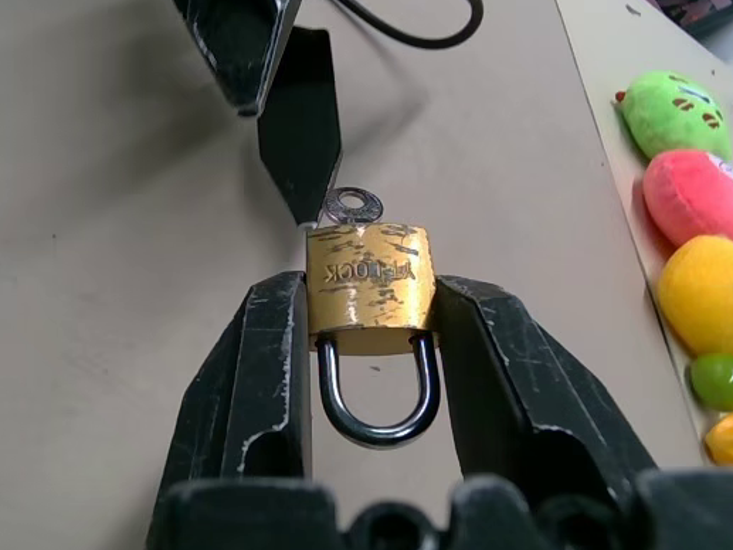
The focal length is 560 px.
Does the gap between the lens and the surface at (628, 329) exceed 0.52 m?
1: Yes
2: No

2

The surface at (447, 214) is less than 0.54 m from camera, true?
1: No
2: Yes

2

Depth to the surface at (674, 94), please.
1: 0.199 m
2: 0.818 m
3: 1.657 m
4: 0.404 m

4

